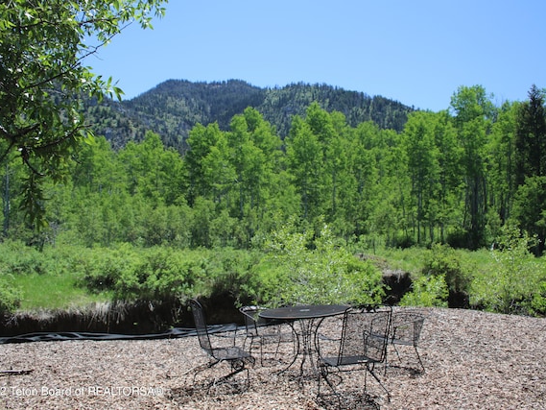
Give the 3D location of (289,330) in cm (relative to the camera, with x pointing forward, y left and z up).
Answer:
(767, -27, -211)

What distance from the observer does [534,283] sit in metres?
9.94

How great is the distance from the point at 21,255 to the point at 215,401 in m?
12.0

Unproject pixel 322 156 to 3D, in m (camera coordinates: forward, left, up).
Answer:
(30.56, -3.34, 3.21)

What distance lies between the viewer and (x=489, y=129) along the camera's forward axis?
3552 centimetres

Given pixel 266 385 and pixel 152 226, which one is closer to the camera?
pixel 266 385

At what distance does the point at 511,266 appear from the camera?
997 centimetres

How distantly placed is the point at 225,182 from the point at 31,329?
20.8m

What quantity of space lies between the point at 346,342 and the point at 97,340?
5.49 metres

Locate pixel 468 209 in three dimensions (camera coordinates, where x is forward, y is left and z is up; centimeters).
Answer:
(3505, -1507, -37)

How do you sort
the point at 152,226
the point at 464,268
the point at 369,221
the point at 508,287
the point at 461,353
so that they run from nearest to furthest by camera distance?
the point at 461,353
the point at 508,287
the point at 464,268
the point at 152,226
the point at 369,221

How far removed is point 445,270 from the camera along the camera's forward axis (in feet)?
45.3

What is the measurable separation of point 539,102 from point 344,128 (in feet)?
55.0

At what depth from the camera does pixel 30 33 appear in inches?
120

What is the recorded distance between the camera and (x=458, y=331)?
715cm

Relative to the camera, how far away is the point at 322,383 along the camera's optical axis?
4772 millimetres

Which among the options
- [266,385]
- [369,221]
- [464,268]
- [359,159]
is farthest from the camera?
[359,159]

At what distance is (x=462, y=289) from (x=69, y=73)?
13298 mm

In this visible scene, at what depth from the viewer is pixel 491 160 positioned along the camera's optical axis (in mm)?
31233

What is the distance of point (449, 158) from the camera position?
32.5 metres

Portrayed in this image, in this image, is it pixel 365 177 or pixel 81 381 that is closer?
pixel 81 381

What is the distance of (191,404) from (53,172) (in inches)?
100.0

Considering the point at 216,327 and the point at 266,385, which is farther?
the point at 216,327
